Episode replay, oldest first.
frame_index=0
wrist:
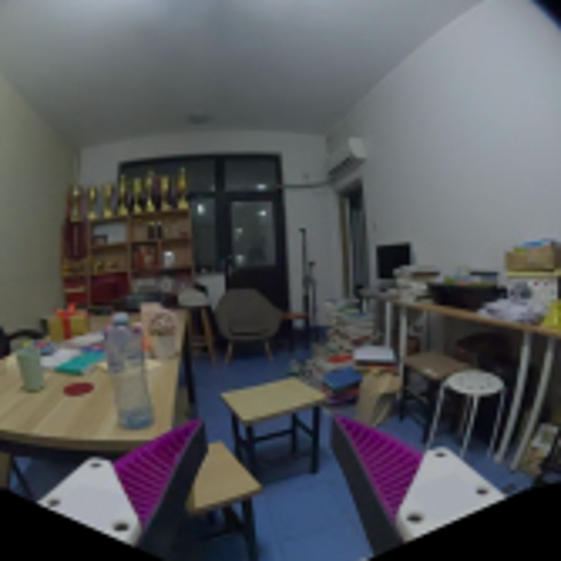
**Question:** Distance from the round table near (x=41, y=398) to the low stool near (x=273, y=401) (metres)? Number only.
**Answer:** 0.94

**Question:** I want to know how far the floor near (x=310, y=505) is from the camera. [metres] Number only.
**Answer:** 1.01

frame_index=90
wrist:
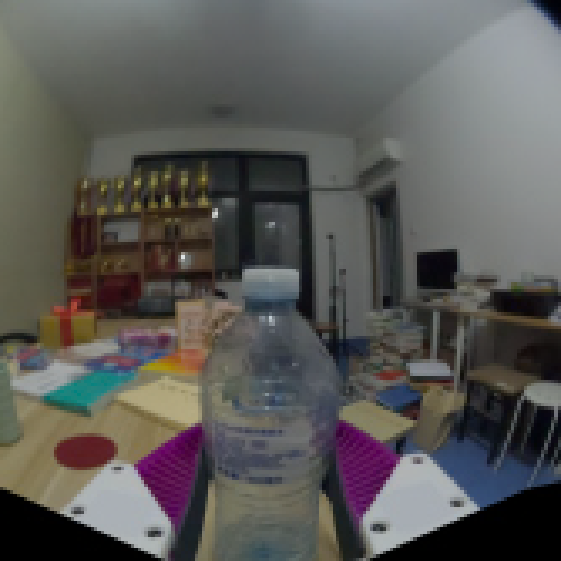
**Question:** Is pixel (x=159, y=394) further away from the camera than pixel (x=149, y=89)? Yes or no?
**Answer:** No

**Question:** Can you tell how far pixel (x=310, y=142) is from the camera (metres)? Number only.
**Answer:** 3.82

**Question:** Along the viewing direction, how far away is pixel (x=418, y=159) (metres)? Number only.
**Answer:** 2.61

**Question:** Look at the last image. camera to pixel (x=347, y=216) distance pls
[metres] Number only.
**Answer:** 3.97

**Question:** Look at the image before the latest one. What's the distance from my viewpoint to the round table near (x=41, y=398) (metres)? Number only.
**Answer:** 0.50

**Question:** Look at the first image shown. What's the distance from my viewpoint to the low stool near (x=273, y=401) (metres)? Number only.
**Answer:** 1.21

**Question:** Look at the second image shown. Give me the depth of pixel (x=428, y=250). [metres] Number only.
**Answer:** 2.63

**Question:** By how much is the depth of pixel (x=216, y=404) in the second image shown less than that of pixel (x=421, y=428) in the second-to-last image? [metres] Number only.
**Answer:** 1.49

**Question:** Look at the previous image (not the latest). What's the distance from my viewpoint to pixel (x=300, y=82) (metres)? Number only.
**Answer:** 2.67

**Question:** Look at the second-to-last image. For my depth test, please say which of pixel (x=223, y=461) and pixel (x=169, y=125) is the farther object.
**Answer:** pixel (x=169, y=125)

